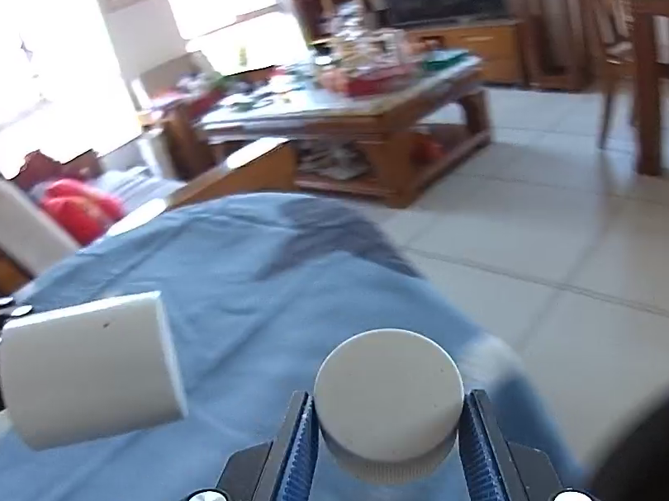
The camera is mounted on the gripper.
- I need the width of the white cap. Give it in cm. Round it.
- 4 cm
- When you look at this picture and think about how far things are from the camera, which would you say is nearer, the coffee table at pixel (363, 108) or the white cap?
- The white cap
